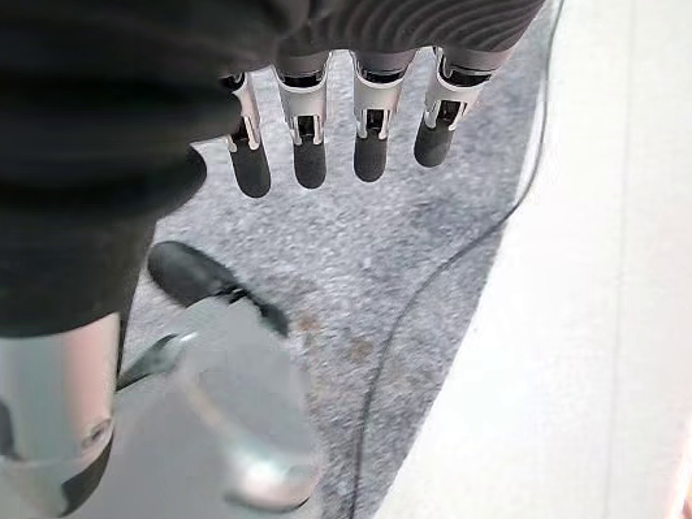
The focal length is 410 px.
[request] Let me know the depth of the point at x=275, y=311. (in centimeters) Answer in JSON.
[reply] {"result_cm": 53.1}
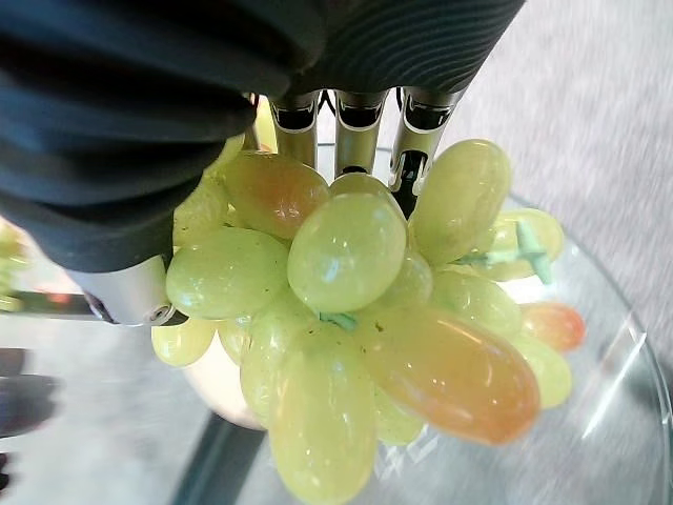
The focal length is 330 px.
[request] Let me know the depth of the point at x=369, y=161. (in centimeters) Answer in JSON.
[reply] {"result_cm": 14.1}
